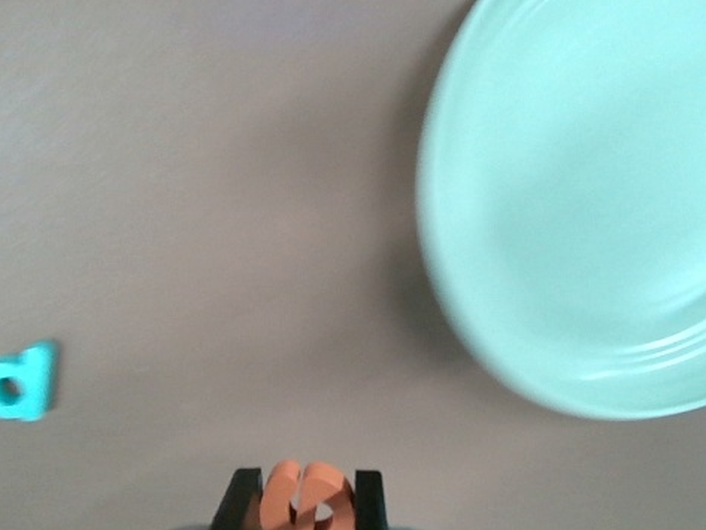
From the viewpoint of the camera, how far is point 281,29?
0.202 m

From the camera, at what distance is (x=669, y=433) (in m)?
0.270

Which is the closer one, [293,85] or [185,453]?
[293,85]

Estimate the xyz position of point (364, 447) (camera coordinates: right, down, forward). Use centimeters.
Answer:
(0.5, 8.0, 24.9)

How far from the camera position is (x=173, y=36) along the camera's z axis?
198mm

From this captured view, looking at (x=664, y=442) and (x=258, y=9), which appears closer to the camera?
(x=258, y=9)

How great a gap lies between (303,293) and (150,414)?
8.1 cm

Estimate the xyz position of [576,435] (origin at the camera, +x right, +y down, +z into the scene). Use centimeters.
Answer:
(10.3, 7.9, 26.3)

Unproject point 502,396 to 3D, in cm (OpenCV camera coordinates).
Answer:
(6.6, 5.8, 25.2)

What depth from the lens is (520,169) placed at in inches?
8.74

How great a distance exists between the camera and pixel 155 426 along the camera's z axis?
234 millimetres

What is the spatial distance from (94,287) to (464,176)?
0.145 m

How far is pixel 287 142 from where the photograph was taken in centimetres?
21.2

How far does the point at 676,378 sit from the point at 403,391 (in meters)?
0.115

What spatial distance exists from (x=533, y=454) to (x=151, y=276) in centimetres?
18.6

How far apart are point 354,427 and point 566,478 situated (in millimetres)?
108

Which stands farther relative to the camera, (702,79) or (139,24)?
(702,79)

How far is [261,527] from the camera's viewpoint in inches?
5.86

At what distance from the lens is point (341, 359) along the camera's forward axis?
9.33 inches

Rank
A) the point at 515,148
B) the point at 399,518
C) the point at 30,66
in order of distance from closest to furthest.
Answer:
the point at 30,66, the point at 515,148, the point at 399,518

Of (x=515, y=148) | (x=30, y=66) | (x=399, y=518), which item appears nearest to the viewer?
(x=30, y=66)

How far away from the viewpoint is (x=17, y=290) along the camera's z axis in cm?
21.2

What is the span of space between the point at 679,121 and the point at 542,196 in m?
0.061
